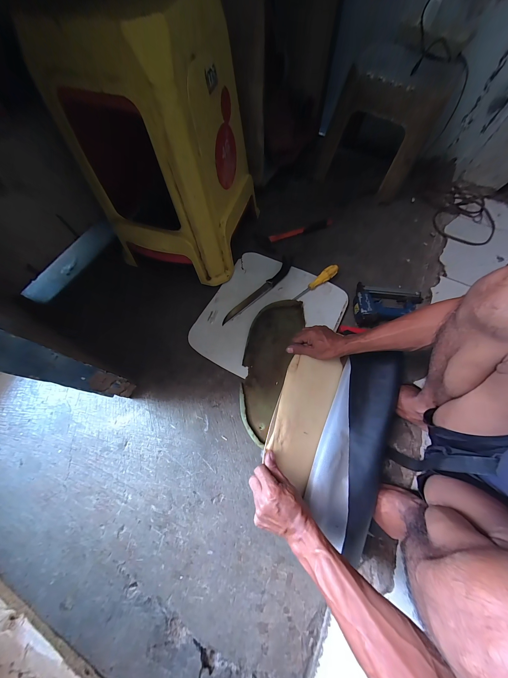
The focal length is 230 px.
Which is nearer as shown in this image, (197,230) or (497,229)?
(197,230)

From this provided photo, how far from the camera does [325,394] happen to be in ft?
1.841

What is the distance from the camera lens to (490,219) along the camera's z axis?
84.8cm

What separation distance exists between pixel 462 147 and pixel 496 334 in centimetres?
115.0

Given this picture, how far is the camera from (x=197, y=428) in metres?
0.563

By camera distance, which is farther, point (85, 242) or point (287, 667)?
point (85, 242)

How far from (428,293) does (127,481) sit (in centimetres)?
97.2

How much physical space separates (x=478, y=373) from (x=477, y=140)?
112.4 cm

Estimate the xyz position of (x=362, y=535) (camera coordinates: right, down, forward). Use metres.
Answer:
(0.206, 0.374, 0.436)

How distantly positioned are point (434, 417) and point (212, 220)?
0.618m

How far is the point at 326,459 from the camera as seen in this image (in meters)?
0.473

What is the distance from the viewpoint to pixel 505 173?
0.834 m

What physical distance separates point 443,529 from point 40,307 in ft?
3.151

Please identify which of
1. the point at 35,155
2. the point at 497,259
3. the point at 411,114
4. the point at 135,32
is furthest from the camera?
the point at 497,259

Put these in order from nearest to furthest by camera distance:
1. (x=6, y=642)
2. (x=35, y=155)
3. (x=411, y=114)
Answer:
(x=6, y=642), (x=35, y=155), (x=411, y=114)

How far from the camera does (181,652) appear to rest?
0.418 m

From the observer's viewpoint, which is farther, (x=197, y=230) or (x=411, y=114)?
(x=411, y=114)

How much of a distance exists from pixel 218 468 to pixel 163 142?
652mm

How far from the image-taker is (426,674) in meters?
0.240

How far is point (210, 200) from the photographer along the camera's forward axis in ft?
1.675

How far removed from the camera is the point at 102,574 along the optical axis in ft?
1.495

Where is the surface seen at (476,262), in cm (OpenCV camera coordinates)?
(75.2, -25.8, 77.4)

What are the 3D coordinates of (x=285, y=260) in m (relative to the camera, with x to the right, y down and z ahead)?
(0.101, -0.247, 0.725)
